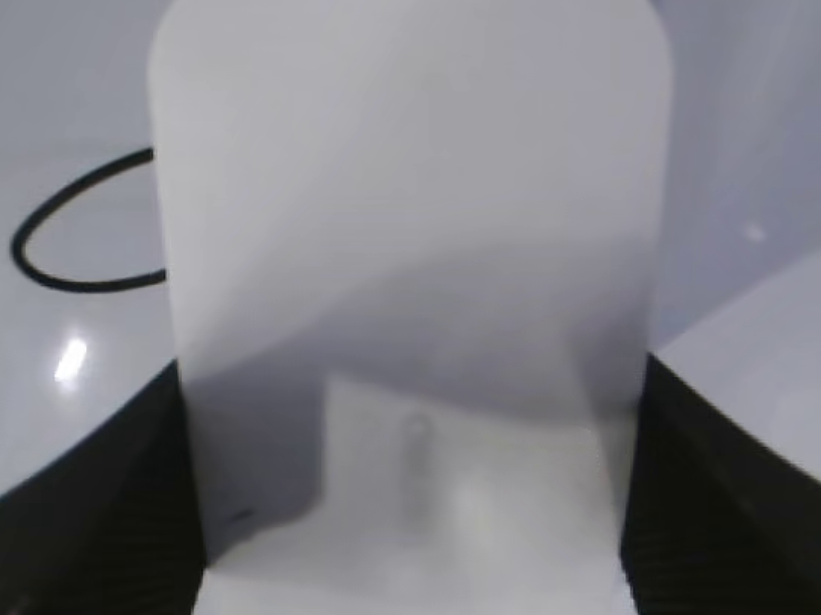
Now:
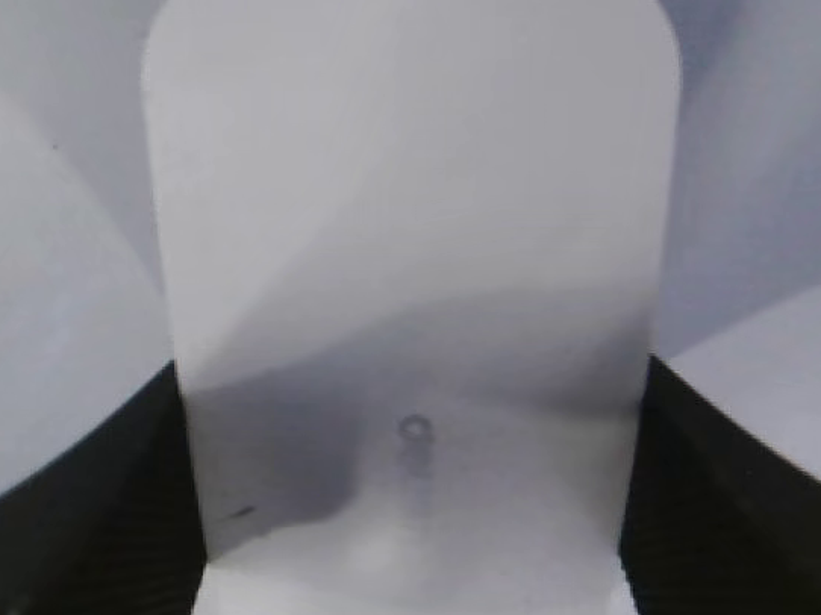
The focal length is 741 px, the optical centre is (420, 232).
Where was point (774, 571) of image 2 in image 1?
on the gripper
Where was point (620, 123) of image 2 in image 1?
[235, 231]
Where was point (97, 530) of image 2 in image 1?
on the gripper
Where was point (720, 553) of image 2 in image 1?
on the gripper
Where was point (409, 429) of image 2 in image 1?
moved
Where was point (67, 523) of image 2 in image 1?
on the gripper
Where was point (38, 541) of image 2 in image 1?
on the gripper
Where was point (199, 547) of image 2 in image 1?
on the gripper
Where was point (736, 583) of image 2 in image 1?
on the gripper
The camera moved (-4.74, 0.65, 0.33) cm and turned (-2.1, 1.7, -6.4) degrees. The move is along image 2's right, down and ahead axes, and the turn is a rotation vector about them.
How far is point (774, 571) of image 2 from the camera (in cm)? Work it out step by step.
In image 1: it moves with the camera, so can't triangulate
Depth ≈ 6.6 cm
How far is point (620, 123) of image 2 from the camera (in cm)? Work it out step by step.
In image 1: (235, 231)
Lens distortion: small
With the camera's turn undone = (235, 231) rotated by (2.1, -1.7, 6.4) degrees = (214, 182)
Shift in x = 214 - 620 = -406 px
Pixels from centre = 214 - 420 = -206 px
Depth = (focal length · move right - pixels from centre · move ahead) / shift = (741 · (-4.74) - (-206) · 0.33) / (-406) = (-3512.34 - (-67.98)) / (-406) = -3444.36 / (-406) = 8.5 cm
